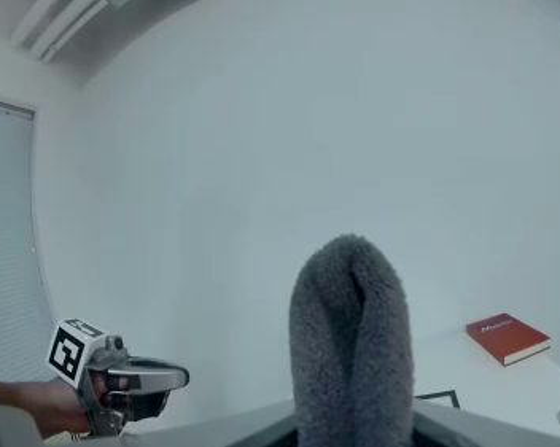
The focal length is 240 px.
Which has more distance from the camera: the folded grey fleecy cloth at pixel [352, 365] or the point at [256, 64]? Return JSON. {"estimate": "point at [256, 64]"}
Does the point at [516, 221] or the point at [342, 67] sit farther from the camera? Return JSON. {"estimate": "point at [342, 67]"}
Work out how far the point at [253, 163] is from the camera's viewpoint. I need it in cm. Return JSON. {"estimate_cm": 91.3}
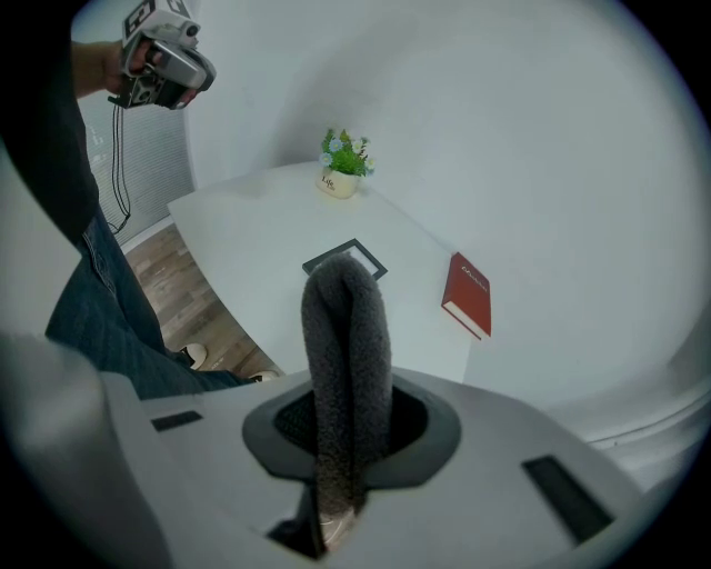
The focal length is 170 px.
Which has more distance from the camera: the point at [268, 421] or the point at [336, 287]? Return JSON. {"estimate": "point at [336, 287]"}
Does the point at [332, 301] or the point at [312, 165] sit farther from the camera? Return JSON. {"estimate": "point at [312, 165]"}
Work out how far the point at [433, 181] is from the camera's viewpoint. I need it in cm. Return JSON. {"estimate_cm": 46.2}
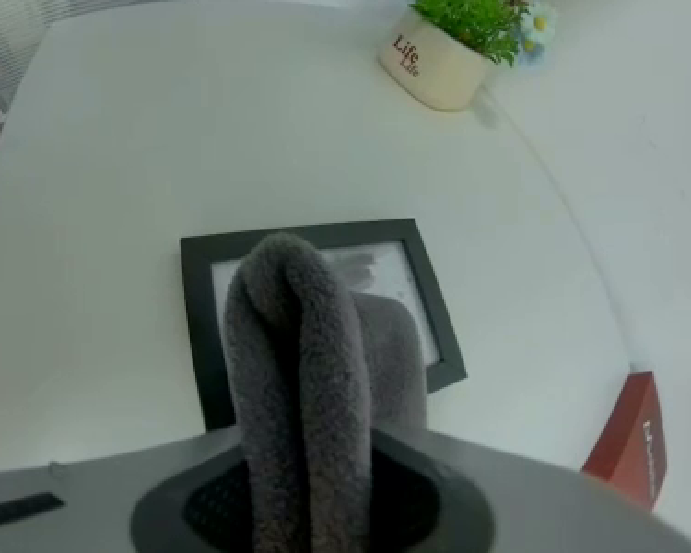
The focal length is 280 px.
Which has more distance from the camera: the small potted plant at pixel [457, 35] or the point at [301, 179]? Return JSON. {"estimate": "small potted plant at pixel [457, 35]"}
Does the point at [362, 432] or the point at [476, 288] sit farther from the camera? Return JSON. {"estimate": "point at [476, 288]"}
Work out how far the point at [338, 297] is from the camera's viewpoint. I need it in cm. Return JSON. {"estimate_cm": 7.7}
